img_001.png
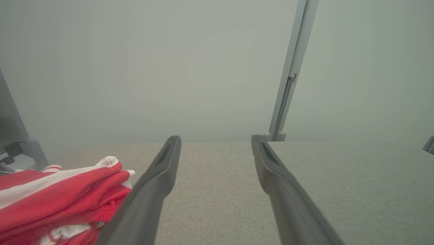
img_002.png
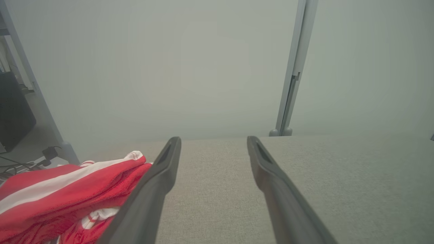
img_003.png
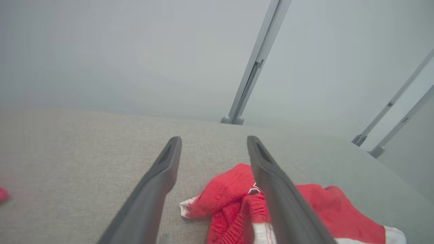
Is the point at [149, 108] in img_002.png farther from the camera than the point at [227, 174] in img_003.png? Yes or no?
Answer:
yes
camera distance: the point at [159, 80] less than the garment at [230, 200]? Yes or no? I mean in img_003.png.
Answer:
no
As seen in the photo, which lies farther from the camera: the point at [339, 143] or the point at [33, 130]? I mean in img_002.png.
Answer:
point at [33, 130]
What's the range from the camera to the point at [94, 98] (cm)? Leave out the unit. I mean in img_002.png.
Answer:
63.8
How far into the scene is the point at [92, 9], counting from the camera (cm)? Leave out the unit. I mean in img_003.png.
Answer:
41.9
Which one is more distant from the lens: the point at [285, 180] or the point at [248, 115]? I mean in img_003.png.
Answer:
point at [248, 115]
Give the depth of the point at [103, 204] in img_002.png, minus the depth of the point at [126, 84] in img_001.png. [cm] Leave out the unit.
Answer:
-38.9
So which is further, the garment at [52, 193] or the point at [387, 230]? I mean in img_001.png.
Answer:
point at [387, 230]
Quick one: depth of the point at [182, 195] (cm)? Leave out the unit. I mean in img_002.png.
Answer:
29.8
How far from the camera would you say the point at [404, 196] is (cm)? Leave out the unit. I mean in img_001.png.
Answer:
32.2
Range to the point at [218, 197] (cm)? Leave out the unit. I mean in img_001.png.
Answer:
30.1
